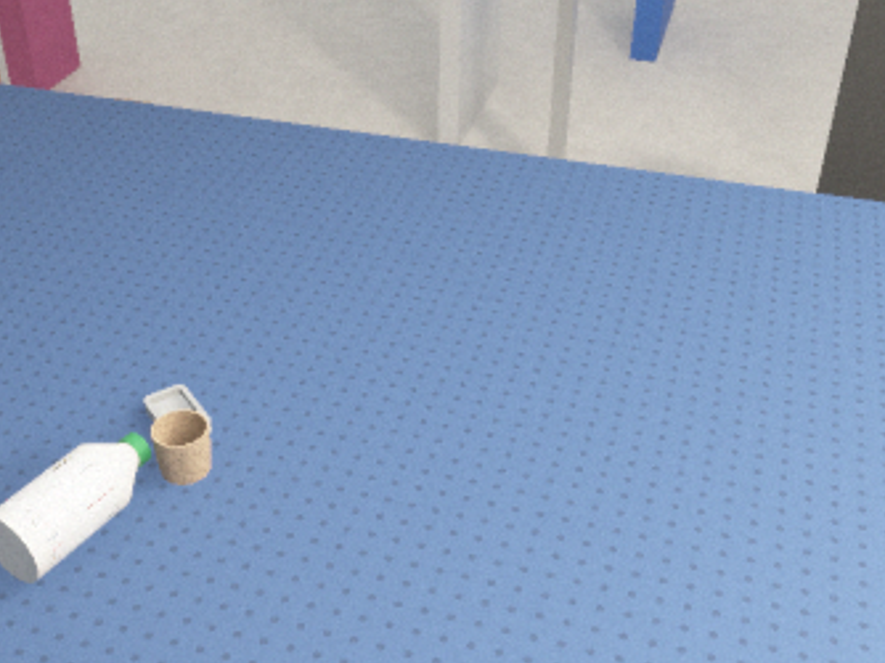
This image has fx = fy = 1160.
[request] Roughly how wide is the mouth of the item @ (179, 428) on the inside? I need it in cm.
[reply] 5
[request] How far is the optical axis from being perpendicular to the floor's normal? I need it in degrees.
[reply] 36
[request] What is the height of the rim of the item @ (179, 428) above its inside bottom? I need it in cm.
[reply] 4
